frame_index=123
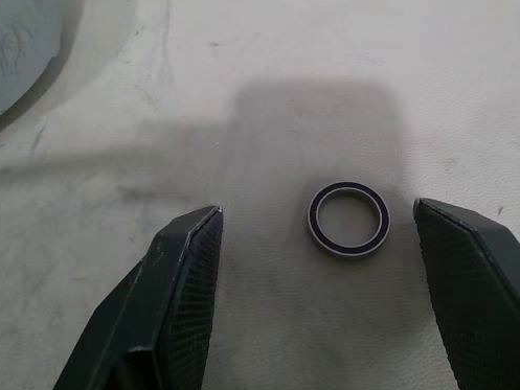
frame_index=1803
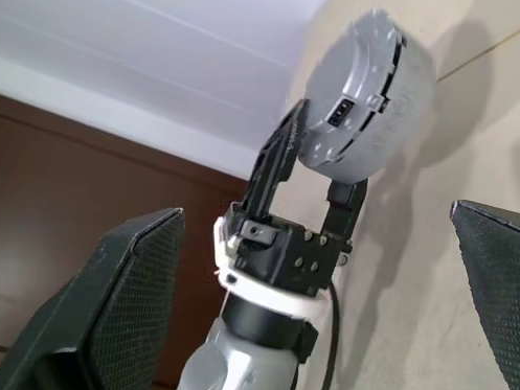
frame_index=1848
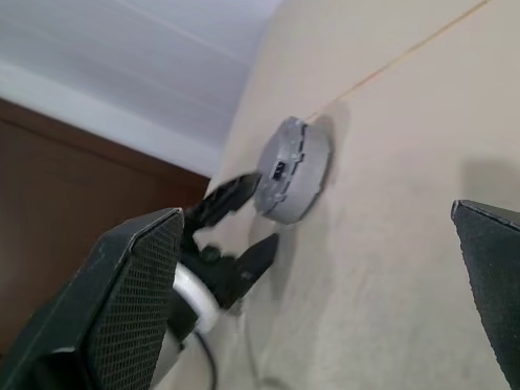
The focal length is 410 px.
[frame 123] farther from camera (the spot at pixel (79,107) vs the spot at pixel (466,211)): spot at pixel (79,107)
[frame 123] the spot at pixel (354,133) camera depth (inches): 5
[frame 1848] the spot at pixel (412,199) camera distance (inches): 8
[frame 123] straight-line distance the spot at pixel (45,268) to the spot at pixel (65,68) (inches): 3
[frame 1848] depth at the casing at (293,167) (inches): 12
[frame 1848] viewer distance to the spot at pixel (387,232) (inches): 9
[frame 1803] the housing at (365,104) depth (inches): 7
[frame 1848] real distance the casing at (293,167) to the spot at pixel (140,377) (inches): 10
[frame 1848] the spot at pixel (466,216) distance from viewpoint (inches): 4
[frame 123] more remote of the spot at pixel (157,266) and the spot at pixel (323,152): spot at pixel (323,152)
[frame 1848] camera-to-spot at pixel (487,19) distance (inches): 8
